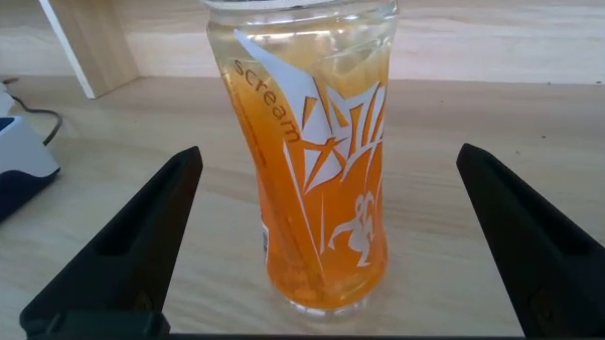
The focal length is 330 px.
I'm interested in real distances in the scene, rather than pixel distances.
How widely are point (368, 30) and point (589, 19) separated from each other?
41.3 centimetres

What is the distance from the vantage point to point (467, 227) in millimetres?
234

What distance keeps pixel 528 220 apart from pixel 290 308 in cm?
15.0

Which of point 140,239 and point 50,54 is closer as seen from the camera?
point 140,239

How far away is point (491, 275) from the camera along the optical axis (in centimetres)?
20.1

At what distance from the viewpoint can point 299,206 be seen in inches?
5.26

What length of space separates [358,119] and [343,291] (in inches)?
3.56

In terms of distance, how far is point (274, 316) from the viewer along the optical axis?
19.5cm

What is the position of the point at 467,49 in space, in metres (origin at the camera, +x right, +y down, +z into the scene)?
(0.209, -0.152, 0.414)

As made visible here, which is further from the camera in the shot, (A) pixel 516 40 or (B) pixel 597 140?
(A) pixel 516 40

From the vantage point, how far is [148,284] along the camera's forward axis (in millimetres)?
81

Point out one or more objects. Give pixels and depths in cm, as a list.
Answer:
- bottle (315,160): 11.9 cm

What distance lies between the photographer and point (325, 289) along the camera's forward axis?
0.160 m

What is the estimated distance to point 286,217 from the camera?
0.462 feet

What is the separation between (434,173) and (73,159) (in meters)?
0.396

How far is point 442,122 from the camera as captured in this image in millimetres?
358

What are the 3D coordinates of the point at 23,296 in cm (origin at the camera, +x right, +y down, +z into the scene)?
(-19.2, 8.7, 23.0)

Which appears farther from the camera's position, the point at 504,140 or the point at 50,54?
the point at 50,54
